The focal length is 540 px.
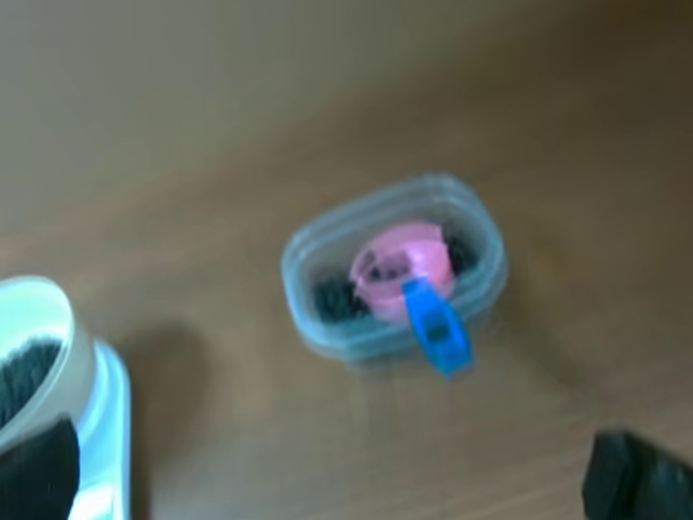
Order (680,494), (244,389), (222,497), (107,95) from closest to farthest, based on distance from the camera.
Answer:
(680,494) → (222,497) → (244,389) → (107,95)

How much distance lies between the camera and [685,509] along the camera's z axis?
0.072 meters

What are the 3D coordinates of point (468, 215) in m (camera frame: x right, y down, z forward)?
(0.096, -0.035, 0.424)

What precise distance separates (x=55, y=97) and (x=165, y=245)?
0.698ft

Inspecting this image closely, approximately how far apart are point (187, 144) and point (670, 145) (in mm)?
538

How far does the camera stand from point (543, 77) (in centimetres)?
59.2

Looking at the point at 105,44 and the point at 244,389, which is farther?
the point at 105,44

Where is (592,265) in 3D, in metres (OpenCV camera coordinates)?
(0.195, 0.005, 0.429)

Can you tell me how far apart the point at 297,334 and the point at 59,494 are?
0.384m

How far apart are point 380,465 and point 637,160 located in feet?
1.141

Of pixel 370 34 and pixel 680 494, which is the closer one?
pixel 680 494

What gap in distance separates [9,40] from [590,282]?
0.609 m

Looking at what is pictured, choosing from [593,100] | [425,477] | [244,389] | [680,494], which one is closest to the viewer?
[680,494]

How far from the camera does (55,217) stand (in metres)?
0.698

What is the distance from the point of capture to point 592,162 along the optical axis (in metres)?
0.497

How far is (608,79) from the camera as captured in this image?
1.839ft

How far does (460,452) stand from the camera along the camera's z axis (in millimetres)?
369

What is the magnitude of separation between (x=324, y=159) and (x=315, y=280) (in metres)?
0.214

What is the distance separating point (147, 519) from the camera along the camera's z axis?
1.321 ft

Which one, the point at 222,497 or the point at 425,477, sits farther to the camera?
the point at 222,497

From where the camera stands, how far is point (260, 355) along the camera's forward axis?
1.534 ft

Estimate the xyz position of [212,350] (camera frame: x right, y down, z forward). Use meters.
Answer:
(-0.121, 0.082, 0.485)

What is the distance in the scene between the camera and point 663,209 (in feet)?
1.455
